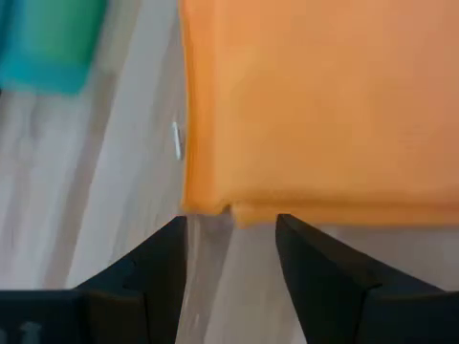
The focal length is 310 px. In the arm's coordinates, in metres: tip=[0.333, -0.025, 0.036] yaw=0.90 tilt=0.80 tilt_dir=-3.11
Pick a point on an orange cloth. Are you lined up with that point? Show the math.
Orange cloth: pixel (346, 90)
Where the gripper would land if it went straight down: (275, 233)
Offset right in the image ≈ 0.037 m
Offset up in the image ≈ 0.059 m
Image right, in the arm's axes = (cos(yaw), sin(yaw)) = (cos(0.90), sin(0.90)) = (0.622, 0.783)
Image up, in the arm's axes = (-sin(yaw), cos(yaw)) = (-0.783, 0.622)
Move = offset right · image right + offset up · image up = 0.037 · (0.622, 0.783) + 0.059 · (-0.783, 0.622) = (-0.023, 0.066) m
Goal = tip + move = (0.333, -0.025) + (-0.023, 0.066) = (0.310, 0.041) m
Length of the move = √((-0.023)² + 0.066²) = 0.070 m
Lined up (within 0.02 m)? 0.070 ≥ 0.02, so no
